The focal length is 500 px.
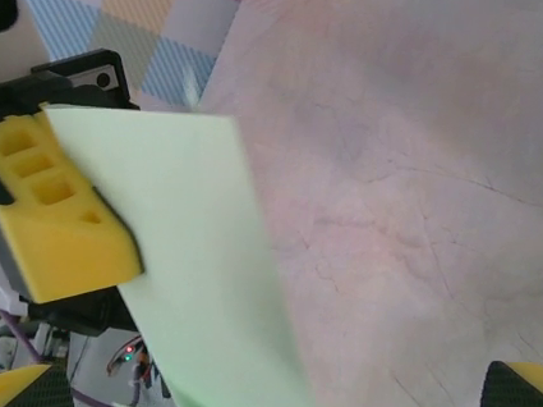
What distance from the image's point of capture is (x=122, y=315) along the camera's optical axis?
0.510m

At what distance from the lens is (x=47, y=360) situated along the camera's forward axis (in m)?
1.311

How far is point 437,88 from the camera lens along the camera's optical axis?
0.878 ft

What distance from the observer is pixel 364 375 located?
25.9 centimetres

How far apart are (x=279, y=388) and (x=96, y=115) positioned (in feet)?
0.249

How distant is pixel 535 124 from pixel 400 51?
0.121 metres

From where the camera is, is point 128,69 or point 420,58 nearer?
point 420,58

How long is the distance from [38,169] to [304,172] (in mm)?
245

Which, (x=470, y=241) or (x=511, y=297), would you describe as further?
(x=470, y=241)

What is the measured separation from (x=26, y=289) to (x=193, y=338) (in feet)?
0.181

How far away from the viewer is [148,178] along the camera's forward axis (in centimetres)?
11.2

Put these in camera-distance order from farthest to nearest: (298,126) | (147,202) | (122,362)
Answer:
(122,362), (298,126), (147,202)

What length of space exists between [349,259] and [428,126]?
89mm

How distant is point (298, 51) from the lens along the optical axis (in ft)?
1.475

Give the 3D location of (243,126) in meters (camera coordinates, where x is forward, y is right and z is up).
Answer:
(0.522, -0.029, 0.080)

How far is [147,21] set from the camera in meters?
0.698

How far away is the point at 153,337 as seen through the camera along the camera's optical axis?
0.529ft

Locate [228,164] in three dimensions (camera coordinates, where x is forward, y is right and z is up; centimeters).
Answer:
(8.5, -0.7, 0.7)

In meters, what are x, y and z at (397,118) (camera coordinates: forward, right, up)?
(0.292, 0.074, 0.049)

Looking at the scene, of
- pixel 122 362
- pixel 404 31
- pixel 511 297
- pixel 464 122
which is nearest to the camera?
pixel 511 297

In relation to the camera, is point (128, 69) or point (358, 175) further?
point (128, 69)

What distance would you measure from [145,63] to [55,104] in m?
0.596

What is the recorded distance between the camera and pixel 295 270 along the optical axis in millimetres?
348
